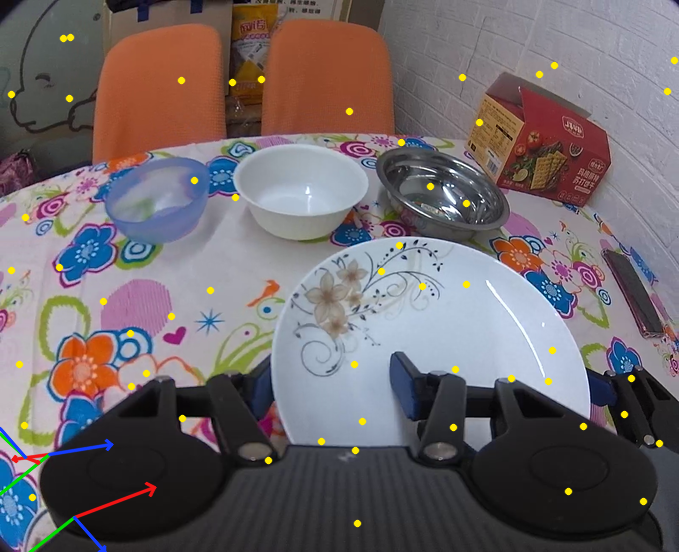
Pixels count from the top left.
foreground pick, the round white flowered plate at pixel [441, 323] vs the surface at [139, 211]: the round white flowered plate at pixel [441, 323]
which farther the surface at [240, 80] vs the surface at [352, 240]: the surface at [240, 80]
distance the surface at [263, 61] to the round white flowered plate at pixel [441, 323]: 1112 mm
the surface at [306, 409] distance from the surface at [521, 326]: 137 mm
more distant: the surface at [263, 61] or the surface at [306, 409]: the surface at [263, 61]
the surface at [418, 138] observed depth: 472 mm
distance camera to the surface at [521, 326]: 175 mm
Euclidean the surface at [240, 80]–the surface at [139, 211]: 898 mm
